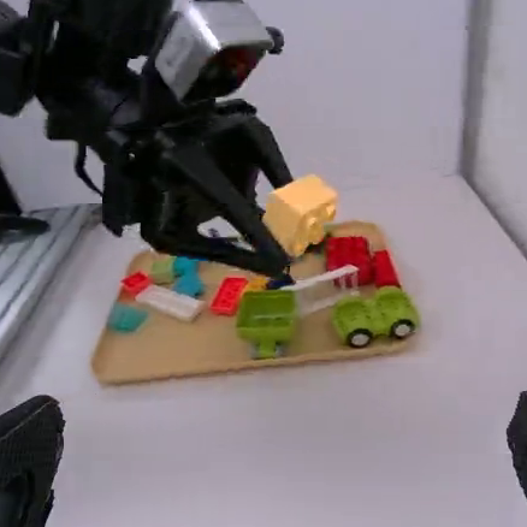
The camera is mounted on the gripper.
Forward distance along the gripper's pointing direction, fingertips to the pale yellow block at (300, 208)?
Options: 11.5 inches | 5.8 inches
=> 5.8 inches
